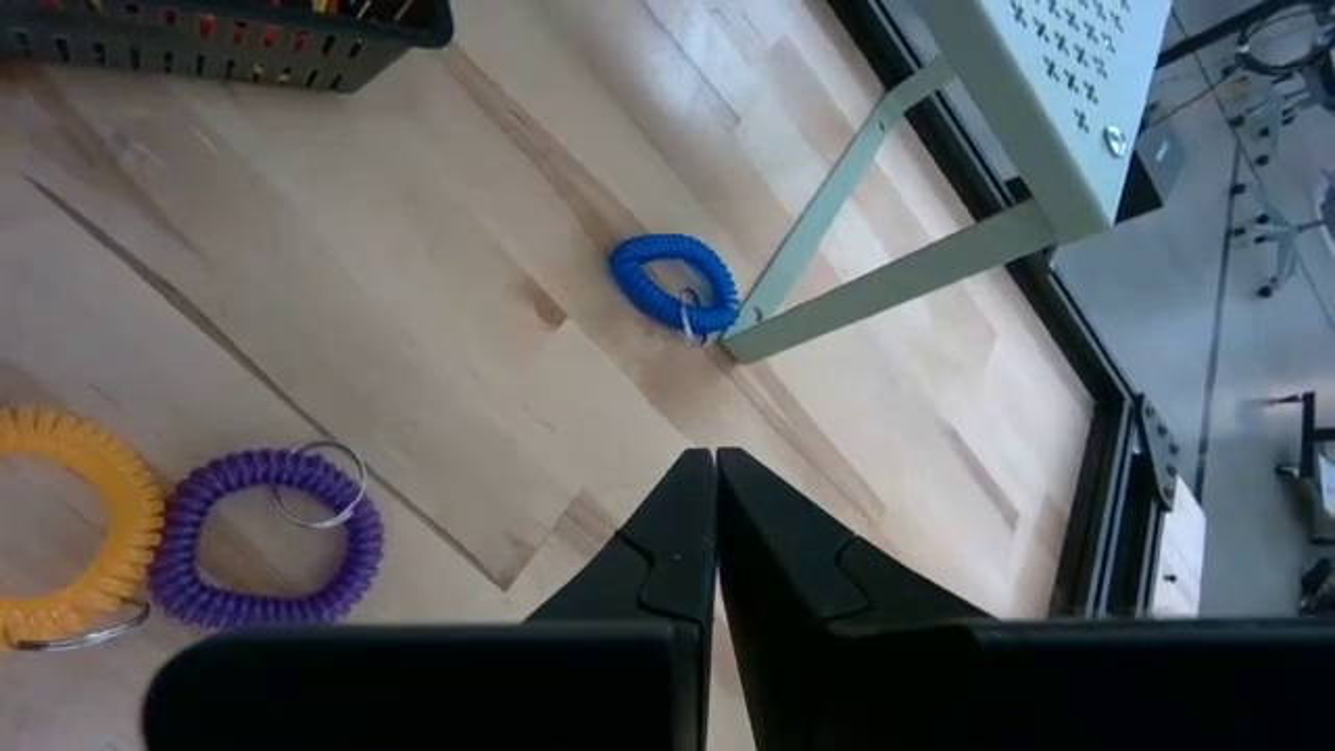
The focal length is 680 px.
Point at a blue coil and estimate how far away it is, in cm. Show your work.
Location: (647, 249)
Edges: (633, 238), (723, 328)
Apparent size = sqrt((723 - 633)^2 + (328 - 238)^2) = 127 px
Actual size ≈ 5.2 cm
Depth = focal length * actual size / apparent size = 680 * 5.2 / 127 = 27.8 cm
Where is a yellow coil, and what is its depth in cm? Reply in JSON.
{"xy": [49, 434], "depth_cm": 15.7}
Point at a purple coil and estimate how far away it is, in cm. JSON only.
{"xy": [205, 606], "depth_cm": 16.7}
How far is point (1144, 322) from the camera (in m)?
2.85
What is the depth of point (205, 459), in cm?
17.9
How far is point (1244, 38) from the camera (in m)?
3.73
